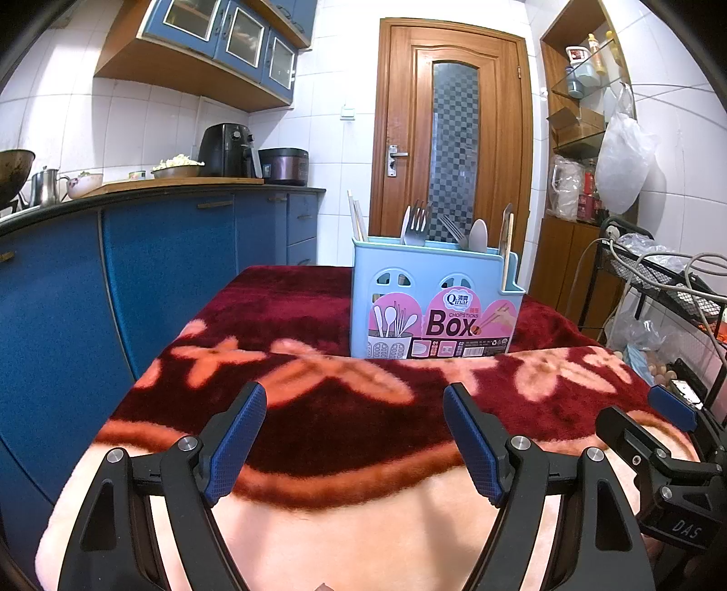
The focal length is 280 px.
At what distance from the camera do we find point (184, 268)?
0.616 m

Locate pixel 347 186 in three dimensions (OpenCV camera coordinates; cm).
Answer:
(-5.6, -67.9, 142.9)

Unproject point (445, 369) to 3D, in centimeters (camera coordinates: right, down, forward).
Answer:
(8.3, 5.6, 25.4)

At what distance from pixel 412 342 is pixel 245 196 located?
2.624 ft

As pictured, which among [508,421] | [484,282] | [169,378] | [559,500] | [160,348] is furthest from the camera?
[160,348]

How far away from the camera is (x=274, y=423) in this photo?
0.179 m

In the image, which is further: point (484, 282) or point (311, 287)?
point (311, 287)

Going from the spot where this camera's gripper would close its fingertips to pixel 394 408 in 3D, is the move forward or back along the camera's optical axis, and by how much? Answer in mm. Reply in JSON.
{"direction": "forward", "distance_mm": 71}

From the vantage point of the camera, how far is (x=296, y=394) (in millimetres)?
210

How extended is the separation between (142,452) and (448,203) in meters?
1.526

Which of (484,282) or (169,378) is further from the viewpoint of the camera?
(484,282)

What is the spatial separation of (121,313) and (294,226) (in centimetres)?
91.6

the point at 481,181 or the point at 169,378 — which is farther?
the point at 481,181

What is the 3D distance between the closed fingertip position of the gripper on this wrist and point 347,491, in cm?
6.7

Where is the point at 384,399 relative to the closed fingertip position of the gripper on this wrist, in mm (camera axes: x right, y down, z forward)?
(21, 34, 79)

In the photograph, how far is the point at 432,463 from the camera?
0.508ft

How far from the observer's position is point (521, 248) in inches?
52.25

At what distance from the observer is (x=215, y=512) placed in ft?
0.357

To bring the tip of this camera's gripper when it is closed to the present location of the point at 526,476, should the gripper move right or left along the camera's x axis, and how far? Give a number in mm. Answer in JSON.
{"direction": "right", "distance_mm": 44}

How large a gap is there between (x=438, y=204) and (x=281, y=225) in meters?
0.816

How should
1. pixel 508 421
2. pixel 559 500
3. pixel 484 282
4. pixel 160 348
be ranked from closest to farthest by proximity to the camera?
pixel 559 500
pixel 508 421
pixel 484 282
pixel 160 348

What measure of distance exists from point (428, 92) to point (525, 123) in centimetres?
55.0

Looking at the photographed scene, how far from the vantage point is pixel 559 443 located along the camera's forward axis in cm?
15.5

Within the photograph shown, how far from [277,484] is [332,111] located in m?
1.659

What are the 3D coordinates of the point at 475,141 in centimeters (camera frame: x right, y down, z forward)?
(61.8, -89.2, 118.9)

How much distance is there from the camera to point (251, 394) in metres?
0.099

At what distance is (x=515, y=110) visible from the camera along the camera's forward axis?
1.042 m
